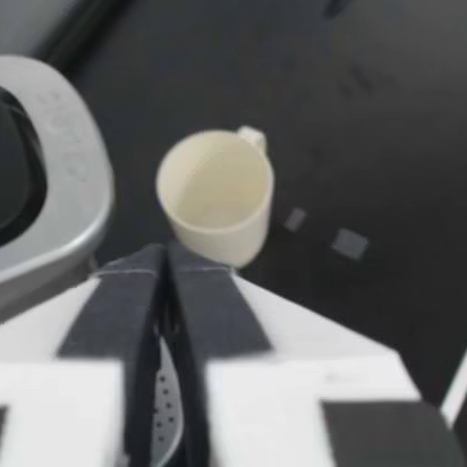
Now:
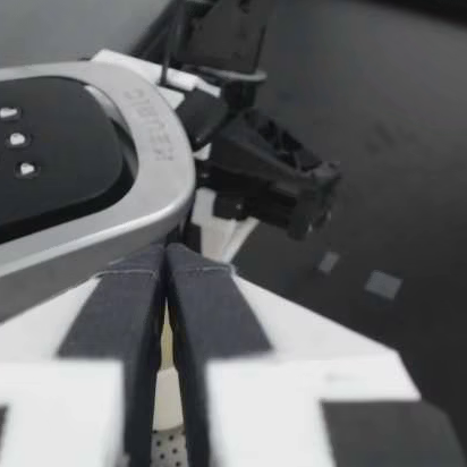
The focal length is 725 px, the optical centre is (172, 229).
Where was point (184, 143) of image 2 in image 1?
[102, 159]
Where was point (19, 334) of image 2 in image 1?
on the gripper
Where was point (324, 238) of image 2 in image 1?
[291, 193]
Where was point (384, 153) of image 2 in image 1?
[358, 99]
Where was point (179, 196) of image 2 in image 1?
[92, 224]
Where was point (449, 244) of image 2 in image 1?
[420, 200]
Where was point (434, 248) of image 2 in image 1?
[405, 205]
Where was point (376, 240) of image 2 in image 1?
[345, 196]
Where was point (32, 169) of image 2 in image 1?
out of view
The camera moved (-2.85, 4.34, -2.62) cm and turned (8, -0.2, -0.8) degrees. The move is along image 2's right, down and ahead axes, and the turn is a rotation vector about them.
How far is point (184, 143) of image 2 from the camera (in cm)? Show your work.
Same point in image 1: (102, 159)
Lens distortion: small
Without the rotation = (102, 159) rotated by (-8, 0.2, 0.8) degrees = (105, 260)
Parallax in y = 260 - 143 = 117 px
Pixels from centre = 260 - 229 = 31 px
Depth = (focal length * move down - pixels from centre * move ahead) / parallax = (725 * 4.34 - 31 * (-2.62)) / 117 = (3146.5 - (-81.22)) / 117 = 3227.72 / 117 = 27.6 cm
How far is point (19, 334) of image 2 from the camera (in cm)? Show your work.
Same point in image 1: it moves with the camera, so can't triangulate
Estimated depth: about 7.7 cm
